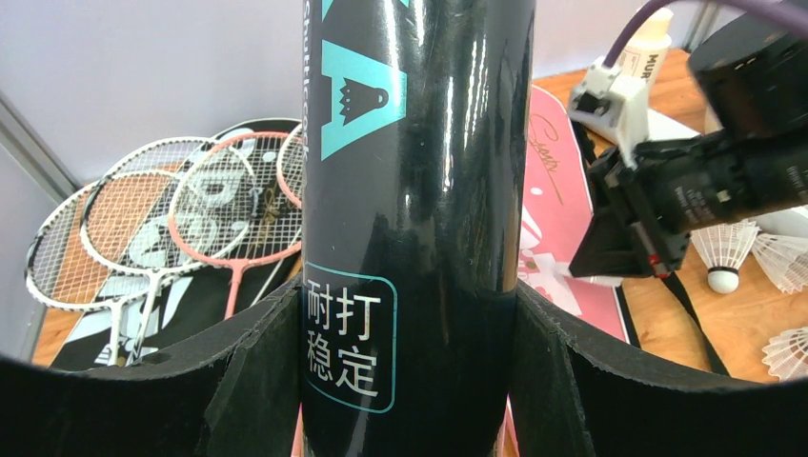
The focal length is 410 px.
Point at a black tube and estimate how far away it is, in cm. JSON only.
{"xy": [416, 64], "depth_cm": 8.5}
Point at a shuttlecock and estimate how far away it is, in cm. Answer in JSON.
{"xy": [722, 242], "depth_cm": 44.0}
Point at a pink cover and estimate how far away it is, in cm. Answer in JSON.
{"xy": [556, 207], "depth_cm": 52.3}
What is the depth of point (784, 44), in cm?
20.1
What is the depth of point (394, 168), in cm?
8.9
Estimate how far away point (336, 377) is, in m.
0.100
